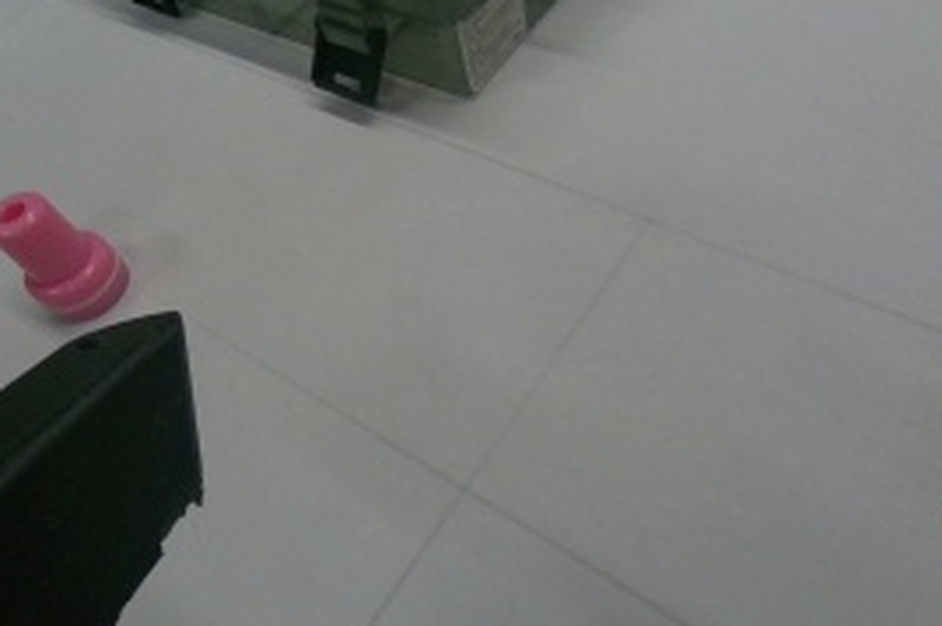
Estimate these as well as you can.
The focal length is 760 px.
(1) How wide should I open the fingers to get around the pink bead, in cm? Answer in a sentence.
Solution: From the image, the width of the pink bead is estimated at 2.1 centimeters.
(2) Give me the range from the camera to the pink bead. (Unit: cm) Answer in a sentence.
Solution: The camera depth at the pink bead is 22.2 centimeters.
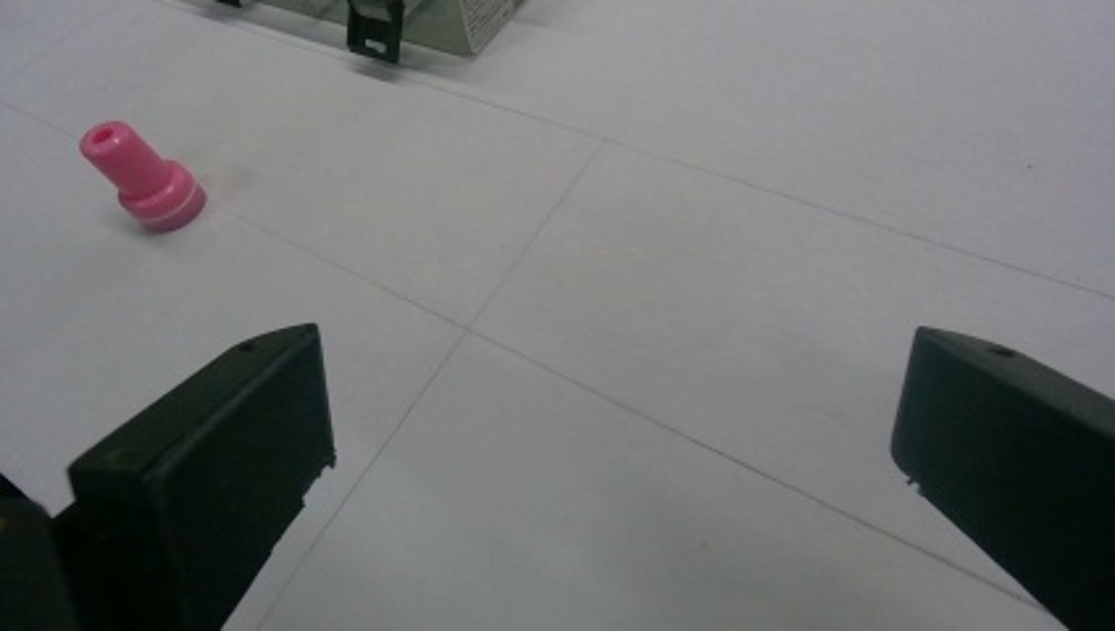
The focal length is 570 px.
(3) How wide should I open the fingers to get around the small pink spool, in cm? Answer in a sentence.
Solution: From the image, the width of the small pink spool is estimated at 2.1 centimeters.
(4) Give me the range from the camera to the small pink spool. (Unit: cm) Answer in a sentence.
Solution: The camera depth at the small pink spool is 21.1 centimeters.
